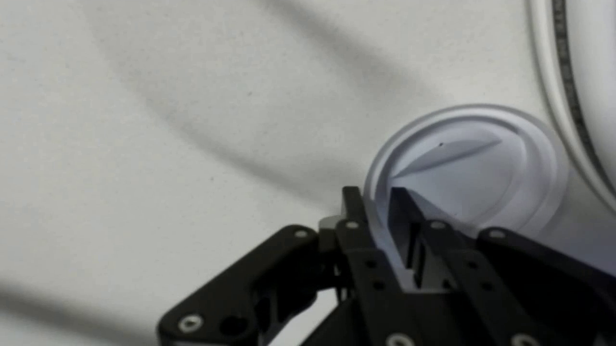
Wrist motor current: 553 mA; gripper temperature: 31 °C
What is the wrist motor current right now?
The wrist motor current is 553 mA.
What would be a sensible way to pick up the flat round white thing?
Grip it gently by its rim
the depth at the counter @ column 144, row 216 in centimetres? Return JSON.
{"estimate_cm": 18.6}
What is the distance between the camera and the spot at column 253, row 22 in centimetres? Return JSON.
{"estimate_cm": 13.4}
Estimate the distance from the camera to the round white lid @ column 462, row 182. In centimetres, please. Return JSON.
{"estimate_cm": 16.9}
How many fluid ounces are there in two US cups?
Two US cups hold 16 US fluid ounces.
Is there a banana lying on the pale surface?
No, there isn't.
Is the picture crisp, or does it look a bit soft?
A bit soft and blurry
